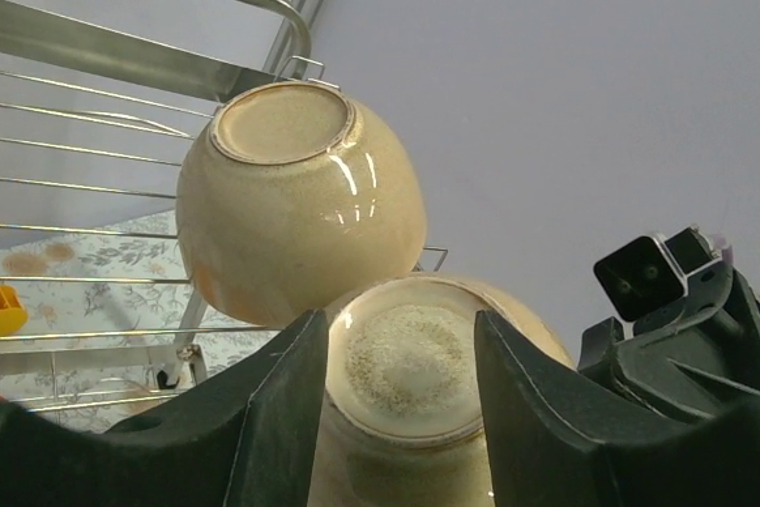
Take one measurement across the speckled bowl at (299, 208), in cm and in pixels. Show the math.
True span ≈ 10.0 cm
Edges: (179, 246), (402, 149)
Apparent span = √((402 - 179)² + (246 - 149)²) = 243 px
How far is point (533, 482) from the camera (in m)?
0.08
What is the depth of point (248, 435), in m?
0.07
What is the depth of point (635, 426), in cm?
7.2
